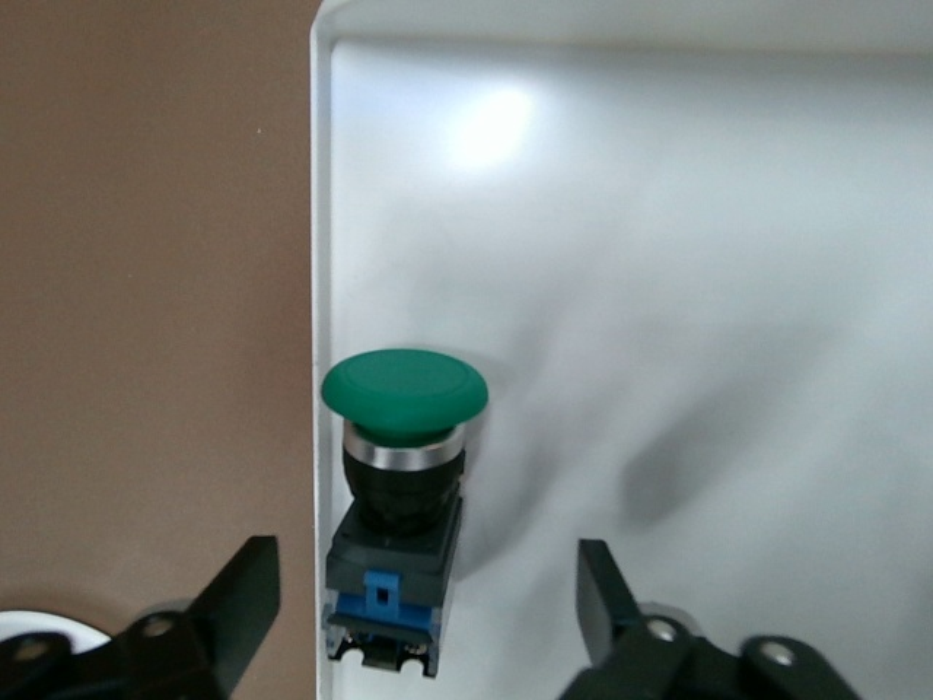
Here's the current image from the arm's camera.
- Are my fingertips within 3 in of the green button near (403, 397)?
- Yes.
